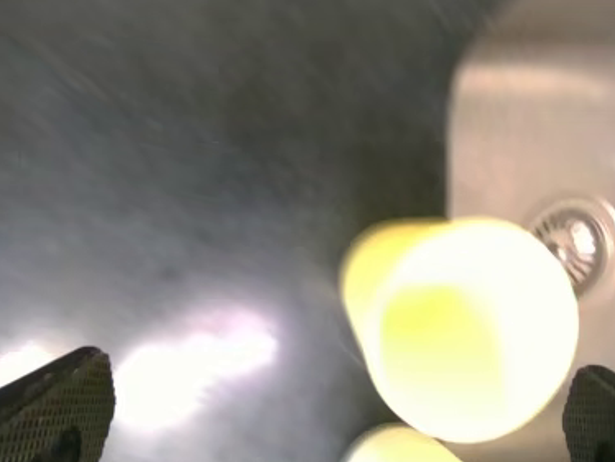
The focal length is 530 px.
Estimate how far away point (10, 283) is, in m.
0.223
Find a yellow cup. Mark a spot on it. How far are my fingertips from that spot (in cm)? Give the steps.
Where the fingertips would meet: pixel (313, 425), depth ≈ 9.6 cm
Yellow cup: pixel (466, 326), depth ≈ 22.4 cm
Ahead = object depth - fingertip depth = 22.4 - 9.6 = 12.8 cm
Right of the fingertips ≈ 6.5 cm
Down from the fingertips ≈ 0.6 cm
Total distance = √(ahead² + right² + down²) = √(12.8² + 6.5² + 0.6²) = 14.4 cm
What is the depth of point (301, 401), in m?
0.260
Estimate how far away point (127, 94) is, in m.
0.227
